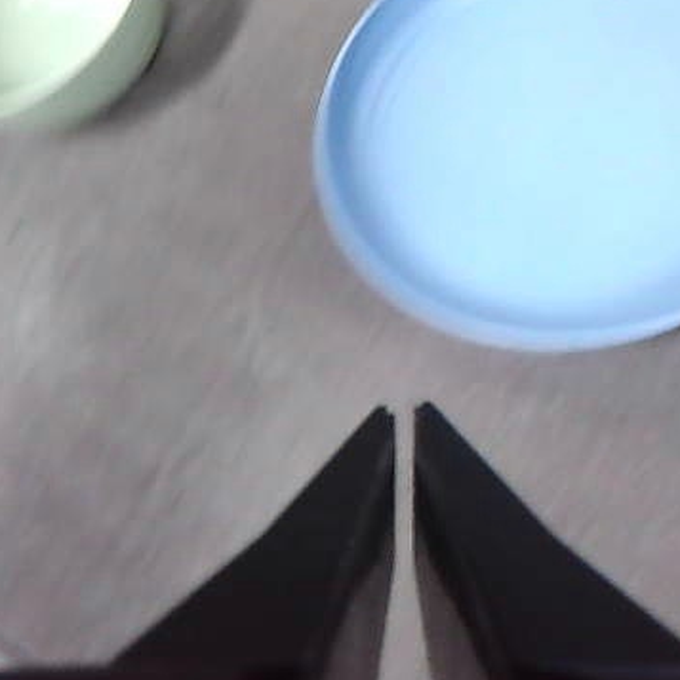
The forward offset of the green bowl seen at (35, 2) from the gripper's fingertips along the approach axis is 39.2 cm.
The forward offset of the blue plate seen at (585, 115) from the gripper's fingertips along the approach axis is 23.9 cm.
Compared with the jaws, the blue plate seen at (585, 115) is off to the right.
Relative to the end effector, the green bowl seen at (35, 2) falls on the left.
